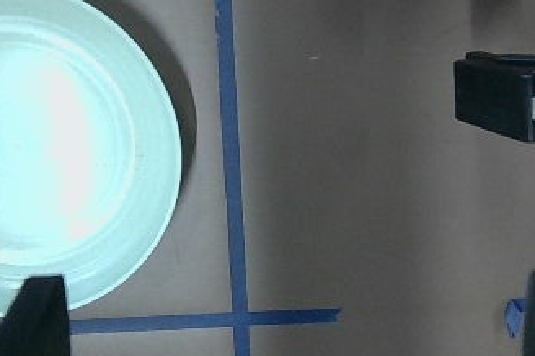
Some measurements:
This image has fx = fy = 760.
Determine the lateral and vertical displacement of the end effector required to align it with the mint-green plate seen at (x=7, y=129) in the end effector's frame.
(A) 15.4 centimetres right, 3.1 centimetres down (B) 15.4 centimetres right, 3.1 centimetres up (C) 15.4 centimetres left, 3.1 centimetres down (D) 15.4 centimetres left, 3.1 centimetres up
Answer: C
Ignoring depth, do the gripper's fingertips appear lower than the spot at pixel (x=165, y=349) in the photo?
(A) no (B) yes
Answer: A
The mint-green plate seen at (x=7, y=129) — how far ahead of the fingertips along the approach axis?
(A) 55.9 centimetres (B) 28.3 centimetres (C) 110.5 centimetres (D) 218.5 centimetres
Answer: B
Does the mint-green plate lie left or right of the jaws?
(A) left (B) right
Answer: A
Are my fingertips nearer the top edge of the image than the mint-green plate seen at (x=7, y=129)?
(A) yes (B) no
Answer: B
